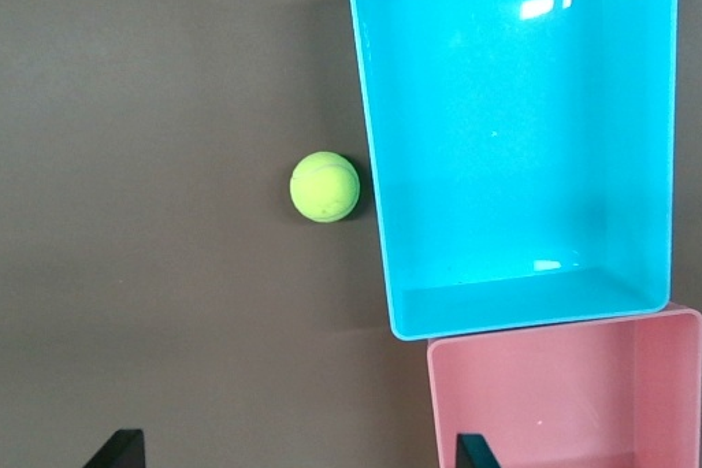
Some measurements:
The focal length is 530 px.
I'm curious how wide the tennis ball at pixel (326, 185) is. I need it in m.
=> 0.065
the depth at the blue bin at pixel (517, 41) in m?
=> 0.498
how far away is the pink bin at pixel (587, 408) from the camera in this shot
I need it in m.
=> 0.592
Report the depth value at the tennis ball at pixel (326, 185). I need it in m.
=> 0.494
